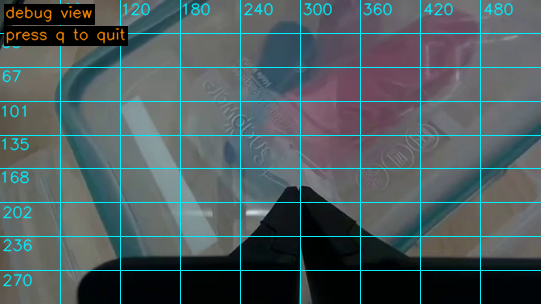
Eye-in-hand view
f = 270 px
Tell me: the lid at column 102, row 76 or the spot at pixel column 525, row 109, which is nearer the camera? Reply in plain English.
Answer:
Between the lid at column 102, row 76 and the spot at pixel column 525, row 109, the lens is nearest to the spot at pixel column 525, row 109.
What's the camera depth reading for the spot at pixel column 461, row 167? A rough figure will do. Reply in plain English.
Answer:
The distance from the camera to the spot at pixel column 461, row 167 comes out to 0.17m.
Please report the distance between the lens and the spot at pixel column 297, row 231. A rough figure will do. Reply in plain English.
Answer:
In camera coordinates, the spot at pixel column 297, row 231 has a depth of 0.07m.
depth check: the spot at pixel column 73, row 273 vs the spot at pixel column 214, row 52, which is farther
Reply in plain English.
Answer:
Looking at the spot at pixel column 73, row 273 and the spot at pixel column 214, row 52, the one further back is the spot at pixel column 214, row 52.
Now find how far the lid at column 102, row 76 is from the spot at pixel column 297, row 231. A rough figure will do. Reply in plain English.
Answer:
Going straight from the spot at pixel column 297, row 231 to the lid at column 102, row 76 covers 0.27m.
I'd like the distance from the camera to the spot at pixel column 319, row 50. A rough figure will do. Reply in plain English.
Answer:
Looking through the camera, the spot at pixel column 319, row 50 is about 0.22m away.
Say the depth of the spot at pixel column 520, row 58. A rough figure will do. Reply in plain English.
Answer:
Along the camera's viewing axis, the spot at pixel column 520, row 58 is 0.19m out.
